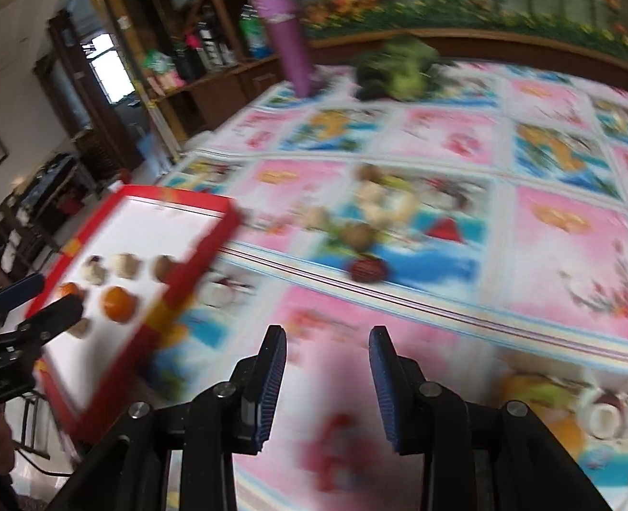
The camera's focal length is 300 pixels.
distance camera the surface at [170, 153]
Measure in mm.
The surface at [170, 153] sits about 2019 millimetres away.
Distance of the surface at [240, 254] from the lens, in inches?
Roughly 9.9 inches.
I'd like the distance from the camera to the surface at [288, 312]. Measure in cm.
Its depth is about 19.8 centimetres.
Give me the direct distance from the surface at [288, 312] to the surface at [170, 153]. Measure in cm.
They're about 228.9 centimetres apart.
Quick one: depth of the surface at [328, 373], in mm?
Roughly 161 millimetres from the viewpoint.
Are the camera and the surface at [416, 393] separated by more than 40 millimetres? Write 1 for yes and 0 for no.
1
